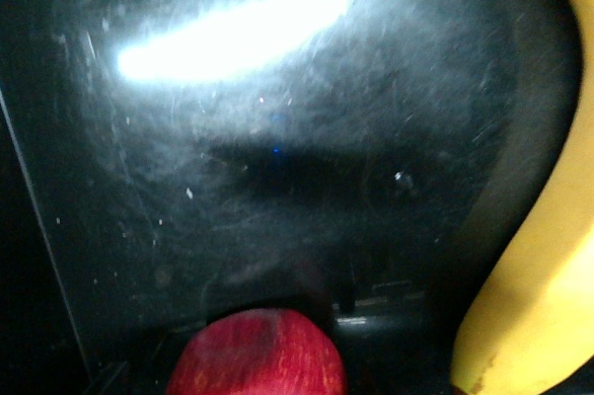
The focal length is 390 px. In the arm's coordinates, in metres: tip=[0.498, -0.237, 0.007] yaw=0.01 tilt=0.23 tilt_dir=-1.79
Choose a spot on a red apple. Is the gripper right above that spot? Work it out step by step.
Red apple: at (249, 380)
Where the gripper would land: (251, 347)
Offset right in the image: about 0.006 m
Offset up in the image: about 0.028 m, after correcting for the viewing angle (in raw pixels, the point is below the landing spot)
Image right, in the arm's axes = (cos(yaw), sin(yaw)) = (cos(0.01), sin(0.01)) = (1.000, 0.010)
Image up, in the arm's axes = (-sin(yaw), cos(yaw)) = (-0.010, 1.000)
Move = offset right * image right + offset up * image up = 0.006 * (1.000, 0.010) + 0.028 * (-0.010, 1.000) = (0.006, 0.028) m
New position = tip + move = (0.498, -0.237) + (0.006, 0.028) = (0.504, -0.209) m
Length of the move = sqrt(0.006^2 + 0.028^2) = 0.029 m
Lined up (within 0.02 m)? 0.029 >= 0.02, so no
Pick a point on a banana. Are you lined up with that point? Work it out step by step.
Banana: at (543, 307)
Where the gripper would land: (251, 347)
Offset right in the image: about 0.103 m
Offset up in the image: about 0.040 m
Image right, in the arm's axes = (cos(yaw), sin(yaw)) = (cos(0.01), sin(0.01)) = (1.000, 0.010)
Image up, in the arm's axes = (-sin(yaw), cos(yaw)) = (-0.010, 1.000)
Move = offset right * image right + offset up * image up = 0.103 * (1.000, 0.010) + 0.040 * (-0.010, 1.000) = (0.103, 0.041) m
New position = tip + move = (0.498, -0.237) + (0.103, 0.041) = (0.601, -0.196) m
Length of the move = sqrt(0.103^2 + 0.041^2) = 0.111 m
Lined up (within 0.02 m)? 0.111 >= 0.02, so no
